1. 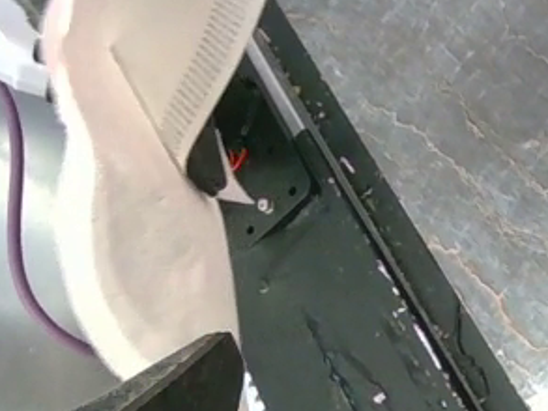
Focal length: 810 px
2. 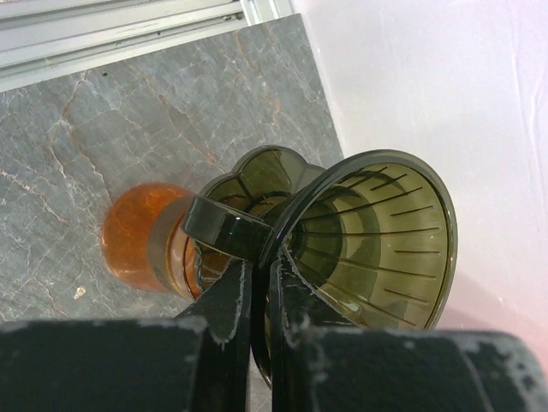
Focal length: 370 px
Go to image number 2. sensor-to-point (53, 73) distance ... 264 millimetres.
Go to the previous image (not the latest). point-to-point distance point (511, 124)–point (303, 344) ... 185 millimetres.
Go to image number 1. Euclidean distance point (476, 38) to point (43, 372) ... 414 millimetres.
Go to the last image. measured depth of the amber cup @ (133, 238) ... 263 millimetres.
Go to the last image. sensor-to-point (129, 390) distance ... 29 millimetres.
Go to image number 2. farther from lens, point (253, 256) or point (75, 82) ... Point (75, 82).
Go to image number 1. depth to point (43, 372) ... 667 millimetres.
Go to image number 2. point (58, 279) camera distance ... 268 millimetres.
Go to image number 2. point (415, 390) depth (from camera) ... 30 millimetres.
